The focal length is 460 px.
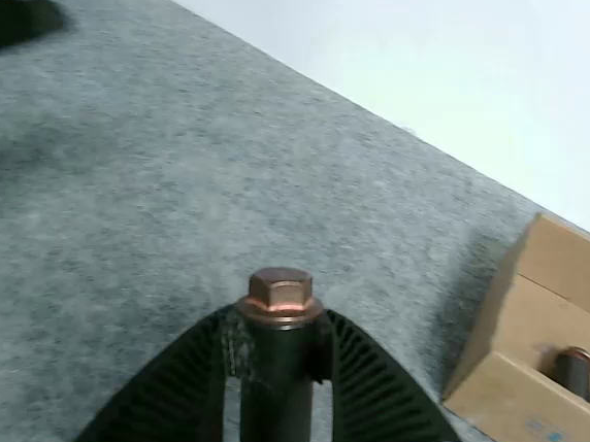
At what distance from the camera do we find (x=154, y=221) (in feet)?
0.943

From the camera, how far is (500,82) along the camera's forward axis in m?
0.411

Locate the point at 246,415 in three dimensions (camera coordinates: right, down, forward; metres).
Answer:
(-0.013, 0.050, 0.119)

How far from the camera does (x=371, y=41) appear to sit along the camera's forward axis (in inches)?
18.26

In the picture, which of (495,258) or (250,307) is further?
(495,258)

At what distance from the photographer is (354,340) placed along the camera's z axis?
110 millimetres

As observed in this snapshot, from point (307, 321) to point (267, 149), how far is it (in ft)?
0.933

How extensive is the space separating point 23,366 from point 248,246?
0.132m

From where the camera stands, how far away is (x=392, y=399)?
8.9 centimetres

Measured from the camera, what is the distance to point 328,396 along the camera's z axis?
0.730ft

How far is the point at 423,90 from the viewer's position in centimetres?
45.4

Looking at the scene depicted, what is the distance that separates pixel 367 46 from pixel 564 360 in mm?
337

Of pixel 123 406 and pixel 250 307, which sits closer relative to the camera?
pixel 123 406

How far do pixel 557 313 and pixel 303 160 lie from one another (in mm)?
218

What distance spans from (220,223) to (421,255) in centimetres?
14.3

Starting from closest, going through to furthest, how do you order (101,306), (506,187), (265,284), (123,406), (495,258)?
(123,406) < (265,284) < (101,306) < (495,258) < (506,187)

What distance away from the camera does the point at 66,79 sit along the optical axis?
389 millimetres

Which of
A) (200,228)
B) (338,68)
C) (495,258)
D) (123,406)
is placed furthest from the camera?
(338,68)

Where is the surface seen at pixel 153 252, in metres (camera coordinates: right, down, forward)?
(-0.081, 0.018, 0.267)

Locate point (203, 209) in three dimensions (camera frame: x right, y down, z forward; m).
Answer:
(-0.060, -0.007, 0.306)

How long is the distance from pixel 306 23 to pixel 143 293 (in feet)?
1.199

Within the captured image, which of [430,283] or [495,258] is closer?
[430,283]

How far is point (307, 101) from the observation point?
473 mm
